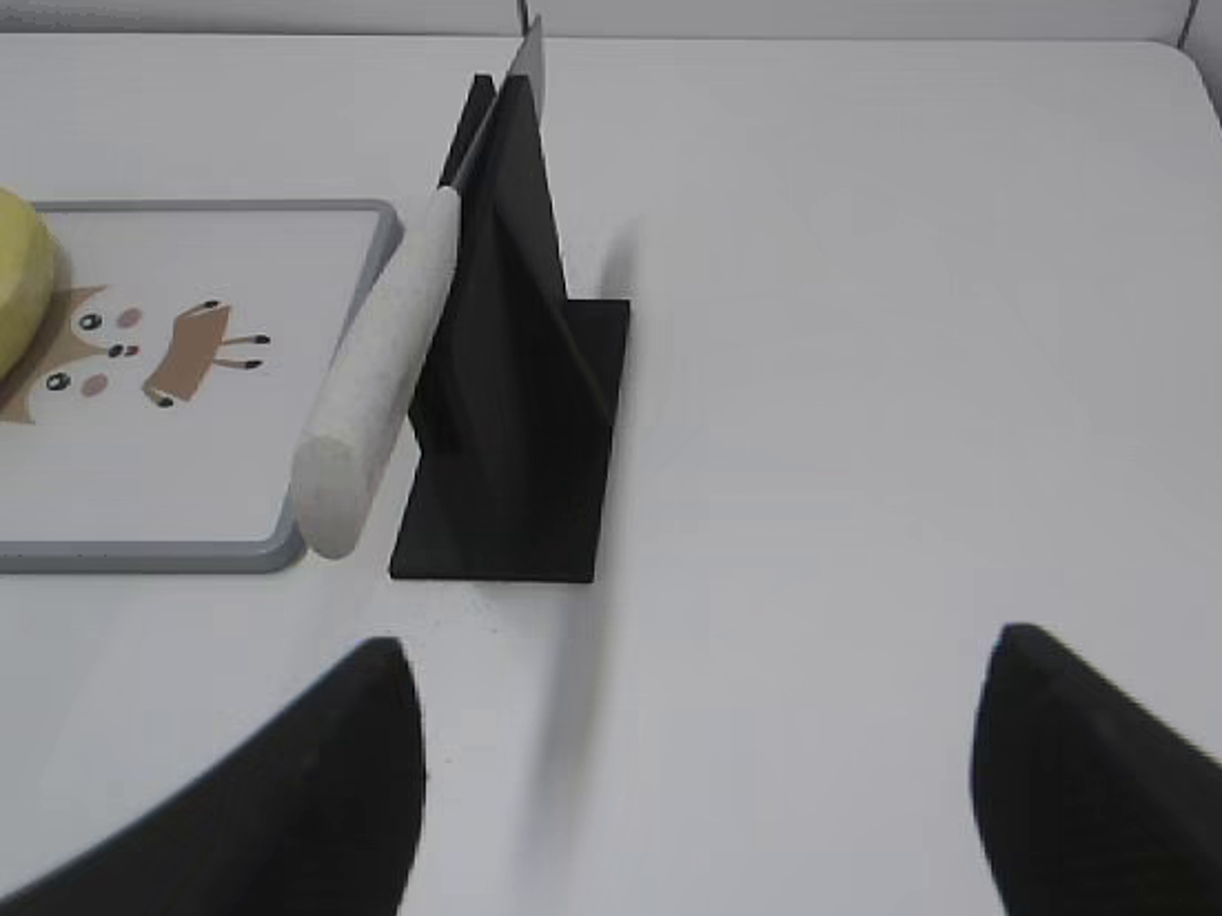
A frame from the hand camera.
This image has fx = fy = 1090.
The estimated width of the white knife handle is 0.021 metres.
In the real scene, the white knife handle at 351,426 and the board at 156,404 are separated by 0.255 metres, point to point.
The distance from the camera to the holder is 0.410 metres.
